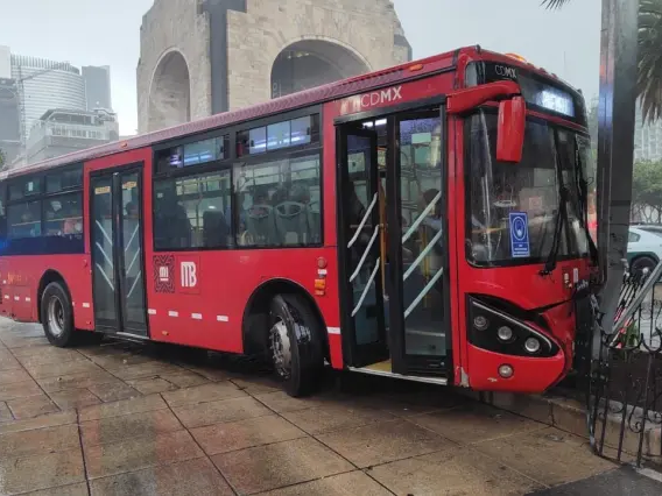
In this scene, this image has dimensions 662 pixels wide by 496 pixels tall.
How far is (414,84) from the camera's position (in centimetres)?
492

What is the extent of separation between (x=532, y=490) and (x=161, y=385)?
4436mm

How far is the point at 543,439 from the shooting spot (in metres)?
4.71

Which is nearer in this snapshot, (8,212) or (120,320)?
(120,320)

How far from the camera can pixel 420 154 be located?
4936 mm

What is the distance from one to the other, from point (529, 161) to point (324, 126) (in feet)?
6.22

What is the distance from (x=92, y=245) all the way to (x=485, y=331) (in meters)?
6.40

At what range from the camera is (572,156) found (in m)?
5.15

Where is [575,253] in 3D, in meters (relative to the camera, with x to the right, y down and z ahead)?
(2.08, 0.04, 5.03)

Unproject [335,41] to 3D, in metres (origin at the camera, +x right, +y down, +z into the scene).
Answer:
(0.20, -10.41, 29.66)

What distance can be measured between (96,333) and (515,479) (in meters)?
8.40

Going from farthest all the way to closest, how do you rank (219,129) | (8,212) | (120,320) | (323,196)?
(8,212) → (120,320) → (219,129) → (323,196)

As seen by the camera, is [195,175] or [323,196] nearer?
[323,196]

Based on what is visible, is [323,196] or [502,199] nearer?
[502,199]

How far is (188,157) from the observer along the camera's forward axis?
7069mm

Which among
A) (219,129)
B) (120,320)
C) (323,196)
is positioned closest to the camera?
(323,196)

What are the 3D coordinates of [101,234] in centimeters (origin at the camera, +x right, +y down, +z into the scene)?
(-336, -20, 863)

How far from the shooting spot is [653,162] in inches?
1737

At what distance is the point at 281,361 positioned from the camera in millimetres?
6051

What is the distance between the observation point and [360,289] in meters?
5.48

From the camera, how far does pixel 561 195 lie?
4.84 meters

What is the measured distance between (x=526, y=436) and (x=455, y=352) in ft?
3.01

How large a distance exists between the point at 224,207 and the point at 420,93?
2.72m
